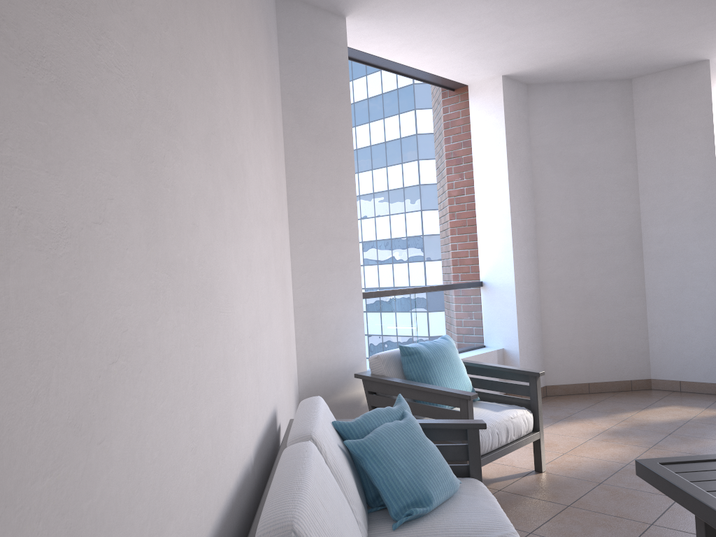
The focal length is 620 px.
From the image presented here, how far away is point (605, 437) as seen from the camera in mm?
4313

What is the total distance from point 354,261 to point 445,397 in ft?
3.72

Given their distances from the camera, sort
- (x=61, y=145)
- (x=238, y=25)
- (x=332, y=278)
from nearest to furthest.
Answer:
1. (x=61, y=145)
2. (x=238, y=25)
3. (x=332, y=278)

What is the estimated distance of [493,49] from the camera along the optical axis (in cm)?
477

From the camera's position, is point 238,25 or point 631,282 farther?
point 631,282

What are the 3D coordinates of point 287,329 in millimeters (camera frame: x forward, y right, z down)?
(3143, -356, 310)

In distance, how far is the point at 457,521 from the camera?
201cm

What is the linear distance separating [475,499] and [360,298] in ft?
6.34

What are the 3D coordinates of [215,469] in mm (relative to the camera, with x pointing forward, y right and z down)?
(1313, -301, 426)

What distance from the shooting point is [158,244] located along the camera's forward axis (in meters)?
1.00

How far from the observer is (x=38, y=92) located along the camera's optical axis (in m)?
0.62

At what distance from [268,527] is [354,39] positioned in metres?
3.83

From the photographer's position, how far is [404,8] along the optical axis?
3.94 m

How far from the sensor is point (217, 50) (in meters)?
1.64

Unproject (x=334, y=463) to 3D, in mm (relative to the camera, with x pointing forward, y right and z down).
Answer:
(1910, -72, 602)

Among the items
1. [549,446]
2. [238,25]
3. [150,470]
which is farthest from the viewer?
[549,446]

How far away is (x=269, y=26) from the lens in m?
3.14

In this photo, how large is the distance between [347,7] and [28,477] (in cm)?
378

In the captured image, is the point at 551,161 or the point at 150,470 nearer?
the point at 150,470

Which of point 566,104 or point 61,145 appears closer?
point 61,145

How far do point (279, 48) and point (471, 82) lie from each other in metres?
2.51

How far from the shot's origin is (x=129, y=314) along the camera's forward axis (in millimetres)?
841

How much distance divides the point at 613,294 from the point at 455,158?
194 cm
